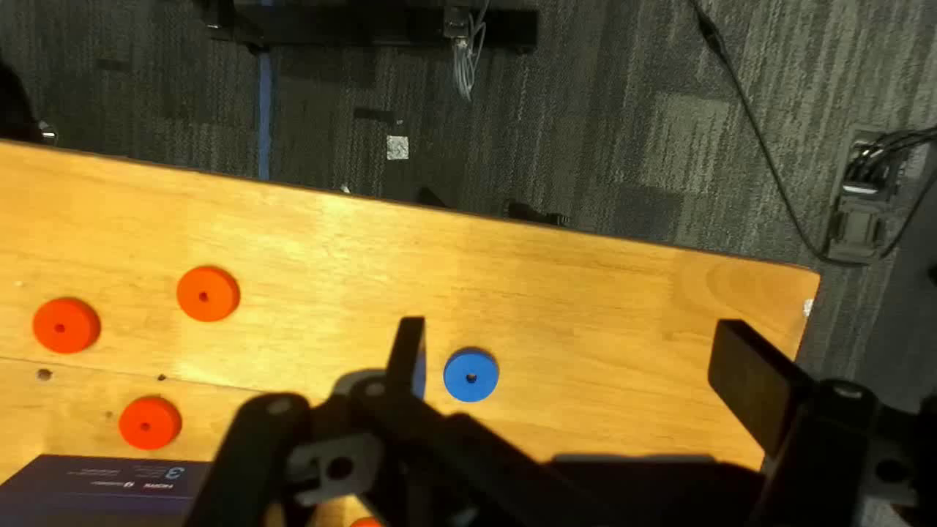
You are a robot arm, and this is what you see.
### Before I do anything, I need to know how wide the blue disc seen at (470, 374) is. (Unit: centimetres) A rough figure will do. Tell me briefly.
roughly 4 centimetres

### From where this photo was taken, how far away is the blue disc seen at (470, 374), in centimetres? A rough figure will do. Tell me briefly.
It's about 37 centimetres away.

